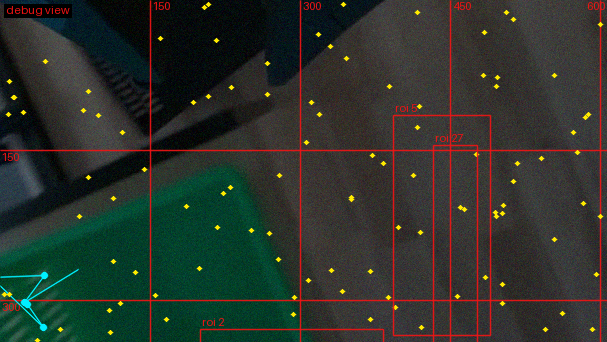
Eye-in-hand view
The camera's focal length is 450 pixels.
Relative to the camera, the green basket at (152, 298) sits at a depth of 0.25 metres.
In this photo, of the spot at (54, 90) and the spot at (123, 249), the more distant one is the spot at (54, 90).
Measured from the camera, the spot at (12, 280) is 0.22 metres away.
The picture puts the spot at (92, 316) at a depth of 0.25 metres.
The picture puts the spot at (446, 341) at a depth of 0.41 metres.
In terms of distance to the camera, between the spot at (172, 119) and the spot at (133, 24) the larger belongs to the spot at (172, 119).
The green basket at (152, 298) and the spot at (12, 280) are 0.07 metres apart.
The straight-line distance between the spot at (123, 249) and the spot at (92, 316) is 0.05 metres.
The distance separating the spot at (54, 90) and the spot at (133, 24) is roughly 0.38 metres.
